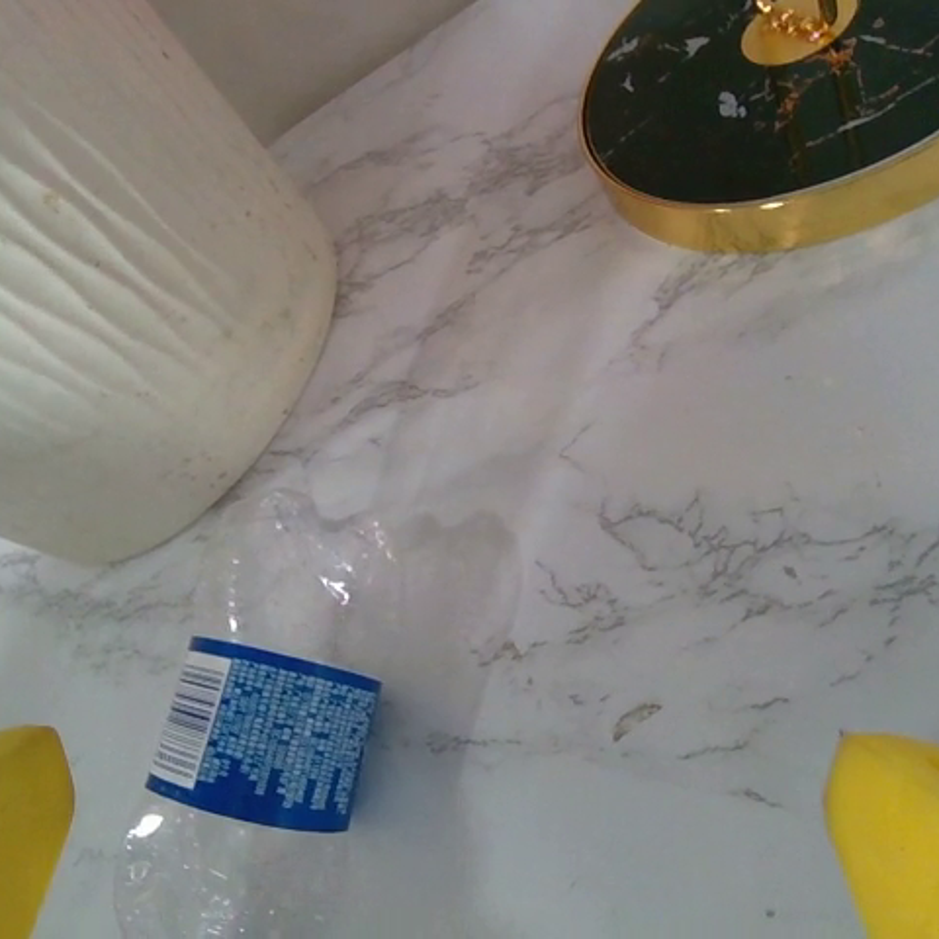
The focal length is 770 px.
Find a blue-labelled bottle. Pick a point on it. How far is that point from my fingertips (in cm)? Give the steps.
Where the fingertips would meet: at (448, 773), depth ≈ 9.3 cm
Blue-labelled bottle: at (268, 754), depth ≈ 19.6 cm
Forward = object depth - fingertip depth = 19.6 - 9.3 = 10.3 cm
Right of the fingertips ≈ -4.5 cm
Down from the fingertips ≈ 3.5 cm
Total distance = √(forward² + right² + down²) = √(10.3² + (-4.5)² + 3.5²) = 11.8 cm
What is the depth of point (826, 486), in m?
0.20
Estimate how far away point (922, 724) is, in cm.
16.4
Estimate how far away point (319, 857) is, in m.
0.23
